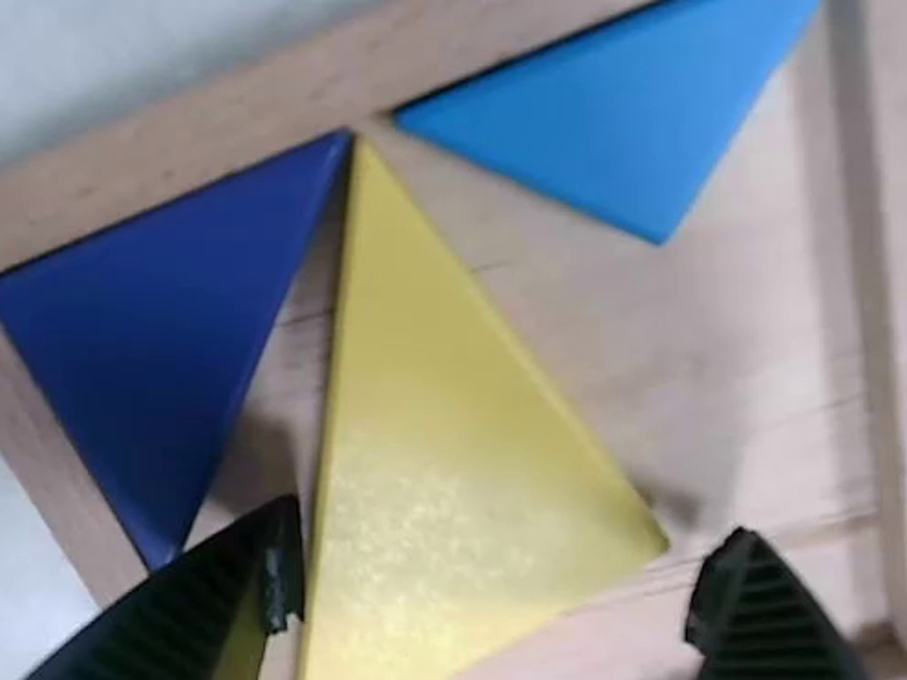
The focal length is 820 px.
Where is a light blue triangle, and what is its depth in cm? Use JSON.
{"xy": [631, 88], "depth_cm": 9.4}
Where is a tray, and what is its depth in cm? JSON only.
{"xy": [194, 132], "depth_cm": 10.1}
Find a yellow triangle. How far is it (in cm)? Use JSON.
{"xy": [448, 472], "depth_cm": 11.9}
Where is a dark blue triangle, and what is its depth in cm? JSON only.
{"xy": [149, 346], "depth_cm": 11.2}
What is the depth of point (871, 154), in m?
0.100
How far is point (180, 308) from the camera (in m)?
0.110
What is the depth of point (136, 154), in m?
0.102
